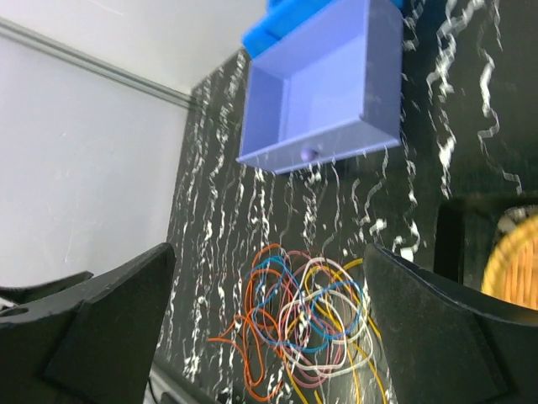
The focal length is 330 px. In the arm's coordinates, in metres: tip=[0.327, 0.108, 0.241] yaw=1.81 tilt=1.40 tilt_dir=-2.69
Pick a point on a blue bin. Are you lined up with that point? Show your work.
Blue bin: at (322, 104)
Going straight down, the gripper lands at: (474, 297)
Error right in the image ≈ -0.129 m
Error up in the image ≈ 0.286 m
Image right, in the arm's axes = (cos(yaw), sin(yaw)) = (cos(1.81), sin(1.81)) = (-0.237, 0.972)
Image up, in the arm's axes = (-sin(yaw), cos(yaw)) = (-0.972, -0.237)
Move = error right × image right + error up × image up = -0.129 × (-0.237, 0.972) + 0.286 × (-0.972, -0.237) = (-0.247, -0.193) m
Goal = tip + move = (0.327, 0.108) + (-0.247, -0.193) = (0.080, -0.085) m
Distance to move = √((-0.247)² + (-0.193)²) = 0.313 m
Lined up (within 0.02 m)? 0.313 ≥ 0.02, so no
